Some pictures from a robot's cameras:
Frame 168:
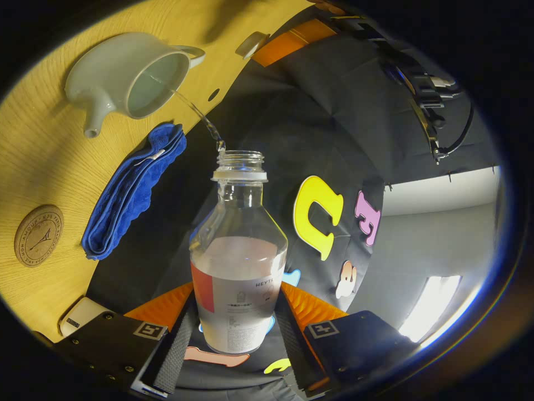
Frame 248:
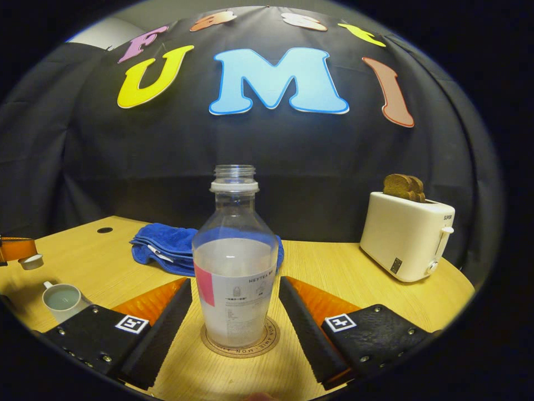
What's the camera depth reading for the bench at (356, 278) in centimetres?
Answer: about 24.8 cm
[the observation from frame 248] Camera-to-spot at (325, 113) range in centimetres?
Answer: about 34.7 cm
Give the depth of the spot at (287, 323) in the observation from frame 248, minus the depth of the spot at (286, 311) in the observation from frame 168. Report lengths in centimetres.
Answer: 6.4 cm
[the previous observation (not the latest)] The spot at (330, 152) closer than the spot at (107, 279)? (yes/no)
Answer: no
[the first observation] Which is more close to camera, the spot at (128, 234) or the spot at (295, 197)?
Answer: the spot at (128, 234)
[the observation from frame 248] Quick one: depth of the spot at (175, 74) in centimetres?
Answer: about 35.0 cm
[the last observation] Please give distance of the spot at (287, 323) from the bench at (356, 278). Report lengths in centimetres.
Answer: about 15.8 cm
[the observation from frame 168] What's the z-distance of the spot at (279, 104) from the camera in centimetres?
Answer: about 58.6 cm
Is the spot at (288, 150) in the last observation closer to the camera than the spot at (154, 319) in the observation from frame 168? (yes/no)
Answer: no
